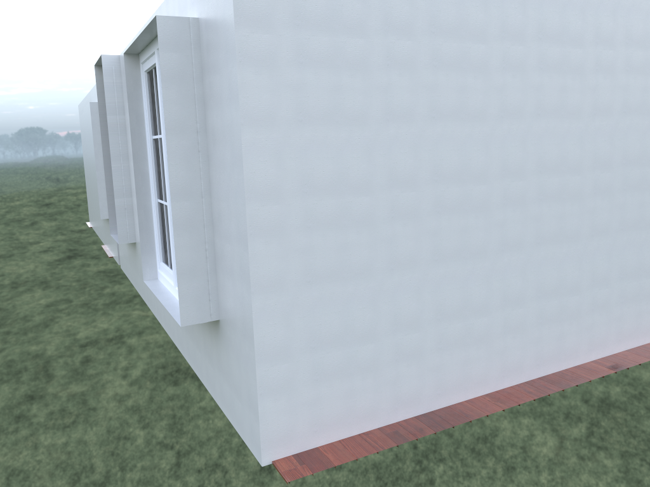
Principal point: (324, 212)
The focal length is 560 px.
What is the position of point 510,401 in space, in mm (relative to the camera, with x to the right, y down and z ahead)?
(1288, 1321, 3911)

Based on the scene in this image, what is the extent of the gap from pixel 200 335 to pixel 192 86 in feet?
6.37

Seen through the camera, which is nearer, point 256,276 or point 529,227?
point 256,276

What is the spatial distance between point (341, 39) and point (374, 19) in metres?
0.26

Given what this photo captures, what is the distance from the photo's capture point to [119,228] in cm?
702

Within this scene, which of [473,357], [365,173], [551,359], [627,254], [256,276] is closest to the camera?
[256,276]

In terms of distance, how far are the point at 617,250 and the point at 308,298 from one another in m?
2.76

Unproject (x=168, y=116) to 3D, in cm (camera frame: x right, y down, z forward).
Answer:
(-99, -60, 354)

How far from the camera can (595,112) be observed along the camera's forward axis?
428 cm

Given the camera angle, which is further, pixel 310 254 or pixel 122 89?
pixel 122 89

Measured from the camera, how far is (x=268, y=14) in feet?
9.99

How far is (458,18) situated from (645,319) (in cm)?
311

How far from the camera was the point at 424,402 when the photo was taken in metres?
3.79

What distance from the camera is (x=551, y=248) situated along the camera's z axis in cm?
421

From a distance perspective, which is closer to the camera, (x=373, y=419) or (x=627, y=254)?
(x=373, y=419)

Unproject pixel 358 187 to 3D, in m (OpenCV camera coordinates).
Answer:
(0.21, -0.15, 3.40)

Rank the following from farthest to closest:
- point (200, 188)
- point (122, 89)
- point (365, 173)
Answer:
1. point (122, 89)
2. point (200, 188)
3. point (365, 173)

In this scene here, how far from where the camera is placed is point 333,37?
3.23m

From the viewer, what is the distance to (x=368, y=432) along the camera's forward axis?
3.58 m

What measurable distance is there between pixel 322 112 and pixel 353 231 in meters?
0.74

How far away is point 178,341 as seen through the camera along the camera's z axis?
5238 millimetres

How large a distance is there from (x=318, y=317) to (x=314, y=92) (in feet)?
4.33

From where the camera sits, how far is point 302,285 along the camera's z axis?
3.29 meters
